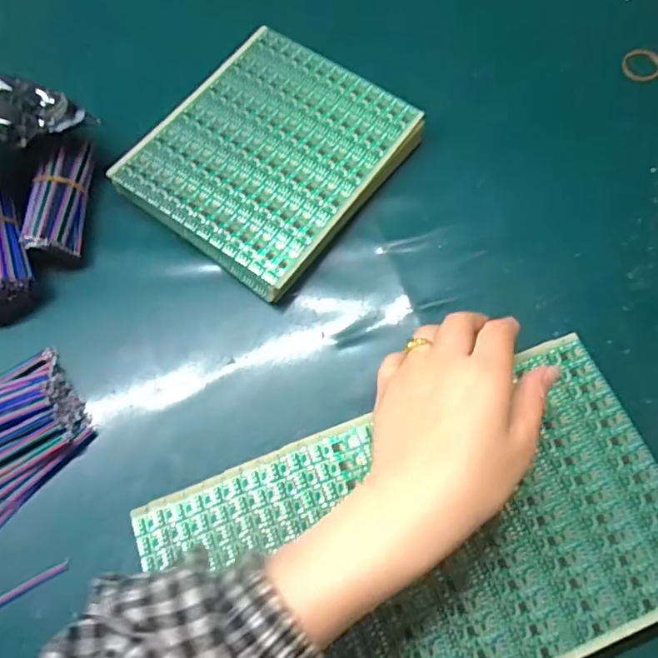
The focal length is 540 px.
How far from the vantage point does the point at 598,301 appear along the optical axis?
0.405 meters

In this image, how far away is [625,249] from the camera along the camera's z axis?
421 mm

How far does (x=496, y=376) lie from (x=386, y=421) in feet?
0.203

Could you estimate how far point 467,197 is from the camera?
42.8 centimetres

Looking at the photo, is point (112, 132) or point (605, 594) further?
point (112, 132)

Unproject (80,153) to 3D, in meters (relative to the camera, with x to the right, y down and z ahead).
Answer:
(-0.186, -0.131, 0.404)

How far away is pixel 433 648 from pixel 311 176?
32.0cm

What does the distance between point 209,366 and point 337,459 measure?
11.5cm

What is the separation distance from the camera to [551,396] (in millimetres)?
347

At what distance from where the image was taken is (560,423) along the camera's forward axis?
0.340 metres

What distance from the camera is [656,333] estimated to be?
39.3 cm

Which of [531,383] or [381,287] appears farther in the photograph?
[381,287]

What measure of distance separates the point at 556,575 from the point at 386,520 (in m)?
0.130

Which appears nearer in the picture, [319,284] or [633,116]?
[319,284]

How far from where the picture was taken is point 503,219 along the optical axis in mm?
422

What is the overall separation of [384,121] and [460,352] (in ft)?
0.746

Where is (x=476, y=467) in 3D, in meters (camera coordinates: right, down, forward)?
(0.070, 0.066, 0.256)

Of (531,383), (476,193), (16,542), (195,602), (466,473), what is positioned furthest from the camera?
(476,193)

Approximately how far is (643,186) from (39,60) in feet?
2.148

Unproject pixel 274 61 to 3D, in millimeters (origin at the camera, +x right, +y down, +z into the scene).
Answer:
(-45, -223, 448)

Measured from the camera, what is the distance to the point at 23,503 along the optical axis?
339 mm

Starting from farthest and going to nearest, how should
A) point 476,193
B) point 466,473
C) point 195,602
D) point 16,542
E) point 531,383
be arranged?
point 476,193
point 16,542
point 531,383
point 466,473
point 195,602

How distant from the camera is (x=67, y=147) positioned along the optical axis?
39.8 cm
